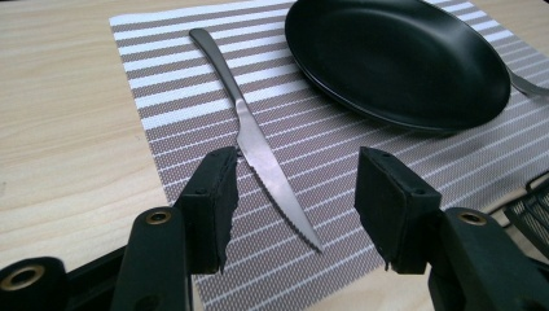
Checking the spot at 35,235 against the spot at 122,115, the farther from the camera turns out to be the spot at 122,115.
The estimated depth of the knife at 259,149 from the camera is 20.5 cm.
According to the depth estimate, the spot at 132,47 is 25.3 cm from the camera.
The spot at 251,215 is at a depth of 18.0 cm.
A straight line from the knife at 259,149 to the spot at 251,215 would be 5.0 cm long.
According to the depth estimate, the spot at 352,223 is 18.6 cm from the camera.
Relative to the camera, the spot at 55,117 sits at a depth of 20.3 cm.
